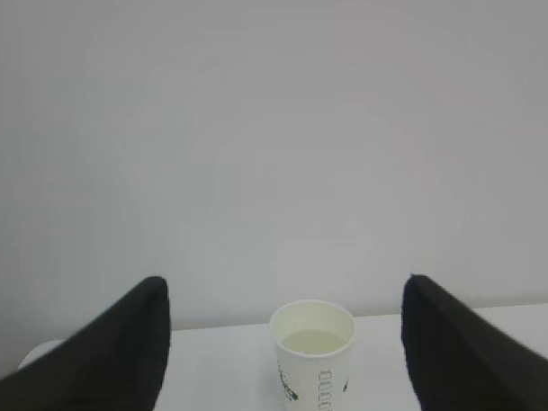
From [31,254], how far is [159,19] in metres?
0.357

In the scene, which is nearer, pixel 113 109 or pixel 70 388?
pixel 70 388

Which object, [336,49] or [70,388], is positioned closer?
[70,388]

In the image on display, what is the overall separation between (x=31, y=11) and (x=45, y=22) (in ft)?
0.059

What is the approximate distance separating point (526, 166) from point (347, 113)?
9.76 inches

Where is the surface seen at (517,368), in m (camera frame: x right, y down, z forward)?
(0.041, 0.027, 0.075)

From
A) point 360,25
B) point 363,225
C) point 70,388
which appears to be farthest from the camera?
point 363,225

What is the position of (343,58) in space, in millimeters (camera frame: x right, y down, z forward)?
(80, -170, 507)

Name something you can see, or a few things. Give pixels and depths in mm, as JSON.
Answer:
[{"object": "paper cup", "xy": [313, 361], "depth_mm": 388}, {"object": "white table", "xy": [224, 369], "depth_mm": 551}]

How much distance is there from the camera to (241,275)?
2.069 feet

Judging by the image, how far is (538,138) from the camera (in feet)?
1.828

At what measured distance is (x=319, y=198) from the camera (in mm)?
581

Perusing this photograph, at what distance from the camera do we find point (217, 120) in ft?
1.746

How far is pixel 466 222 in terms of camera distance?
1.985 feet

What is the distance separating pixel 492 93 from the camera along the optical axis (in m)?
0.531

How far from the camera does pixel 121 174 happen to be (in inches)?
22.03

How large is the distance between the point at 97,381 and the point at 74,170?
527mm

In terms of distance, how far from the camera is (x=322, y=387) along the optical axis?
40.8 centimetres
